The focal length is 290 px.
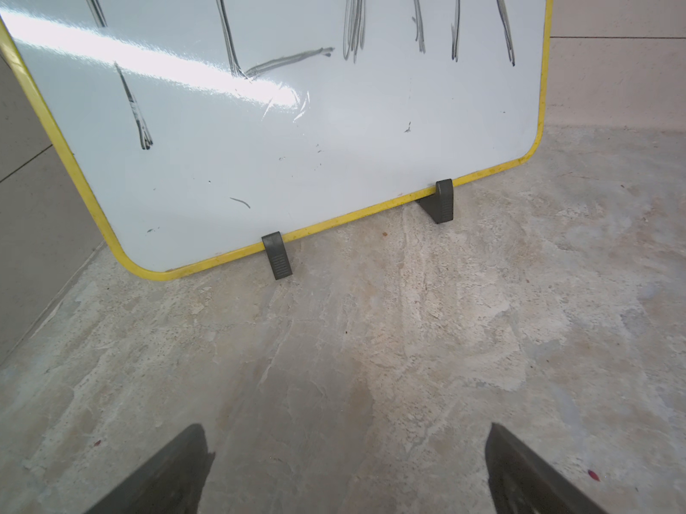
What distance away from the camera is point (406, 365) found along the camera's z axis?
0.16m

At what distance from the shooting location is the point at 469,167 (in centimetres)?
24.6

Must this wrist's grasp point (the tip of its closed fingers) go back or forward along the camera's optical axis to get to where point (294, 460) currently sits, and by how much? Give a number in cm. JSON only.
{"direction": "forward", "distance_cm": 4.3}

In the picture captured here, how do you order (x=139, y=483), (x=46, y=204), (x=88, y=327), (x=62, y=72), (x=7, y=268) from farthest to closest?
(x=46, y=204), (x=7, y=268), (x=88, y=327), (x=62, y=72), (x=139, y=483)

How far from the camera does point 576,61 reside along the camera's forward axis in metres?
0.32

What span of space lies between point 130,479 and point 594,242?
0.29 metres

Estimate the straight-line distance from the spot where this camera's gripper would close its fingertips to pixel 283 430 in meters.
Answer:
0.07

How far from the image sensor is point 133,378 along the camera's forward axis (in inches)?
6.45

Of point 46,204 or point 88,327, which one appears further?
point 46,204

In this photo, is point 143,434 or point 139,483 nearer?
point 139,483

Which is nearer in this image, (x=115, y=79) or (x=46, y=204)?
(x=115, y=79)

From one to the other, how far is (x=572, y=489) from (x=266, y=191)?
18.9cm

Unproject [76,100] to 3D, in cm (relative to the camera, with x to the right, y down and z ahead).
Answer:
(-13.3, -7.3, 14.9)

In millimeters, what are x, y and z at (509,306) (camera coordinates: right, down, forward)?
(109, 31, 186)

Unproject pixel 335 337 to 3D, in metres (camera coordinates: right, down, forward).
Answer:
(-0.005, 0.047, 0.176)

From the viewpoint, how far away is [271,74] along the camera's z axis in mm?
177

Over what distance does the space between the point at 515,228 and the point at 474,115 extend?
0.09 metres

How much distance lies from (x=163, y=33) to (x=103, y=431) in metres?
0.20

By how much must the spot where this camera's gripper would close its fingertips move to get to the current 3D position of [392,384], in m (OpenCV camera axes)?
(0.026, 0.013, 0.065)

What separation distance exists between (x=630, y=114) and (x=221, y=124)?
451 millimetres

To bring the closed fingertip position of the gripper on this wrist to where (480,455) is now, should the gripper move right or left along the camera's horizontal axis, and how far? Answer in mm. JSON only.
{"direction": "right", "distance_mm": 66}

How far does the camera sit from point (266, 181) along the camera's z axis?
192 mm

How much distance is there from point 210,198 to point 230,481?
0.14 metres

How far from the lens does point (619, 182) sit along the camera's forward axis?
10.19 inches

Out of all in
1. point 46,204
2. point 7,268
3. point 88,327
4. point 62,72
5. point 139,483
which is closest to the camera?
point 139,483

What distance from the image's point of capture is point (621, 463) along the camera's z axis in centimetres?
13.1

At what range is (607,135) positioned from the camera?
304mm
